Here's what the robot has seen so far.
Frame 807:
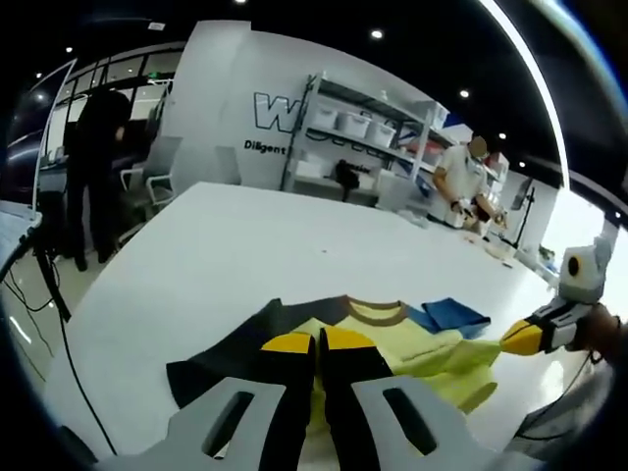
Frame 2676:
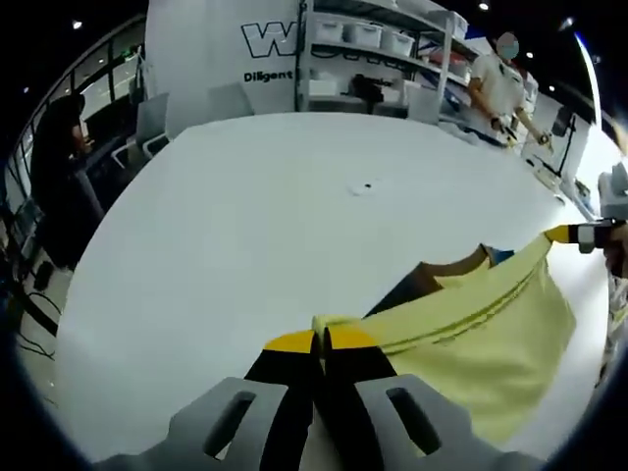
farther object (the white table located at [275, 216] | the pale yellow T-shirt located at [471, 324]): white table
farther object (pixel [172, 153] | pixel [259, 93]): pixel [259, 93]
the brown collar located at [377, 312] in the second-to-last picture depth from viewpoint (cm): 35
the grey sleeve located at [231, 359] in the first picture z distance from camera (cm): 19
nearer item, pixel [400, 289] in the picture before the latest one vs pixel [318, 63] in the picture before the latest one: pixel [400, 289] in the picture before the latest one
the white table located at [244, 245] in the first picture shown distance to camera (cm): 46
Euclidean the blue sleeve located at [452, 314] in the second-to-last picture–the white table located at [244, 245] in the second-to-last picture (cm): 50
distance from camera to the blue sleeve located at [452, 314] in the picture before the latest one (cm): 37
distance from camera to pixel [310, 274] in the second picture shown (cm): 19
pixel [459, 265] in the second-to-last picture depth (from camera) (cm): 69
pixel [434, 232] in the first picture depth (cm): 110
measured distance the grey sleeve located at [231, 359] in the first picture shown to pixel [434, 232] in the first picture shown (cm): 121
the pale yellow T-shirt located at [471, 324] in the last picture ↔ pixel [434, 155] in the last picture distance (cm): 47
